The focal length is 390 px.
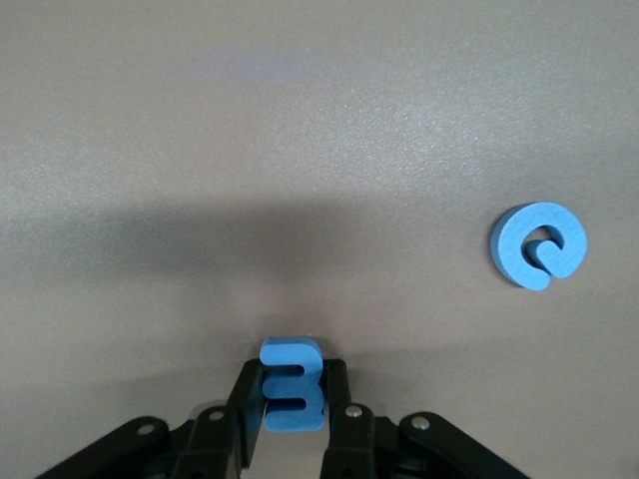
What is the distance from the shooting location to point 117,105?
0.142m

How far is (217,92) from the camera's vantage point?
141 mm

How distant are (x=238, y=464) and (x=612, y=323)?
0.148 meters

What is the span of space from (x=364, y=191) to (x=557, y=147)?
0.073 m

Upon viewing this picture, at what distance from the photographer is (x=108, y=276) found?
151mm

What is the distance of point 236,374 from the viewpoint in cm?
15.6

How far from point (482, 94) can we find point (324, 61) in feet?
0.192

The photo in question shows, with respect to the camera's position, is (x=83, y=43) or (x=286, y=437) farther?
(x=286, y=437)

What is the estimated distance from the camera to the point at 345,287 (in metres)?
0.150

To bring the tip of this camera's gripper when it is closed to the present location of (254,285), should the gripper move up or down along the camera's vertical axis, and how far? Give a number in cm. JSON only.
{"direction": "up", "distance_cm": 4.2}

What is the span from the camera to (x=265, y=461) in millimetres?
161

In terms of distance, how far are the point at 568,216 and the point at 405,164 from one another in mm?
61

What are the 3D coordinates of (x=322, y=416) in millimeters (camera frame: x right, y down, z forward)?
(1, 68, 150)

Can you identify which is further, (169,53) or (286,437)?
(286,437)

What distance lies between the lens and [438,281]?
14.9 cm

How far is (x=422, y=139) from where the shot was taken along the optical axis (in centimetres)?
14.2

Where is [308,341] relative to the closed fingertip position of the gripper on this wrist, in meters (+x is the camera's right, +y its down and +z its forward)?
(0.006, -0.021, -0.014)

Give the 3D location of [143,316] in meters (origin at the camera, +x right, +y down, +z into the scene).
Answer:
(-0.071, 0.030, 0.153)

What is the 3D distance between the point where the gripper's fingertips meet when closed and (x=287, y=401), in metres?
0.012

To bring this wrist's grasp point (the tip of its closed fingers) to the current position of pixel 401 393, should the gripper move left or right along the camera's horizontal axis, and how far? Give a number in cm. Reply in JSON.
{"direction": "right", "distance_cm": 4.3}

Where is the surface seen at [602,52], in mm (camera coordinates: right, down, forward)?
(100, -67, 137)

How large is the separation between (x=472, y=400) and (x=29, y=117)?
20.4 centimetres

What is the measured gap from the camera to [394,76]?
13.9cm

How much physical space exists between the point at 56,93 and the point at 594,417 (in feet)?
0.805
